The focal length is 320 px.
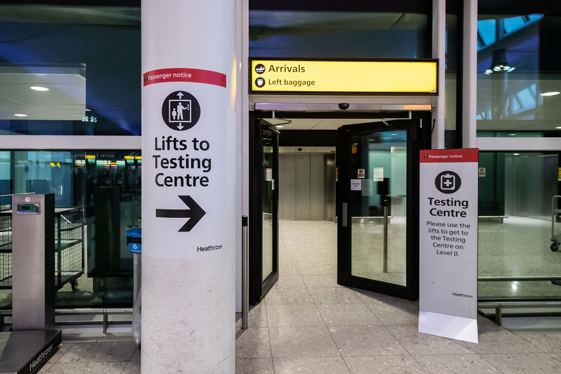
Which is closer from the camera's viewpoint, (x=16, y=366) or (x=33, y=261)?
(x=16, y=366)

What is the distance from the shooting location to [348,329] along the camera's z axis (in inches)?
118

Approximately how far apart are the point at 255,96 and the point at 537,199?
3.79m

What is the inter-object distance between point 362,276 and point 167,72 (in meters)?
3.49

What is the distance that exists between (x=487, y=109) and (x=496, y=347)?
2.54 metres

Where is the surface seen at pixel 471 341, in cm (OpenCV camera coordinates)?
(167, 135, 278)

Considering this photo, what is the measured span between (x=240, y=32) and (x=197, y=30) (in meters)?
2.01

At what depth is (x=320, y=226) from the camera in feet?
28.8

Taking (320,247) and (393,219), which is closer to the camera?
(393,219)

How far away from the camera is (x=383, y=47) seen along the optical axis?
3750mm

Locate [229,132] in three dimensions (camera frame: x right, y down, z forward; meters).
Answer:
(-0.29, -0.31, 1.80)

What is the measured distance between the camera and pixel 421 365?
2.42 m

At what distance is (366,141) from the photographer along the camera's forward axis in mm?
4125

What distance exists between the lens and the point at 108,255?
3539 millimetres

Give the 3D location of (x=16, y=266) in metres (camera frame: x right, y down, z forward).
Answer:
(-2.29, 0.69, 2.75)

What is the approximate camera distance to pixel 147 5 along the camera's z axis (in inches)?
66.7

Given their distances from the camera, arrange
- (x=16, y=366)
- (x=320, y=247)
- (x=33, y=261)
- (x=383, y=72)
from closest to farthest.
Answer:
(x=16, y=366), (x=33, y=261), (x=383, y=72), (x=320, y=247)

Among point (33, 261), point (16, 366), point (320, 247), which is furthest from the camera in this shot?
point (320, 247)

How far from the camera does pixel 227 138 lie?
1776 millimetres

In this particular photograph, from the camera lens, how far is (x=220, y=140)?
1.73m

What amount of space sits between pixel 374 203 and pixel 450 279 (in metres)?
1.39

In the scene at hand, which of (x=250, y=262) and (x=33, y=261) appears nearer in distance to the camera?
(x=33, y=261)

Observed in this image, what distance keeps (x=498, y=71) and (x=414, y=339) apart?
317cm
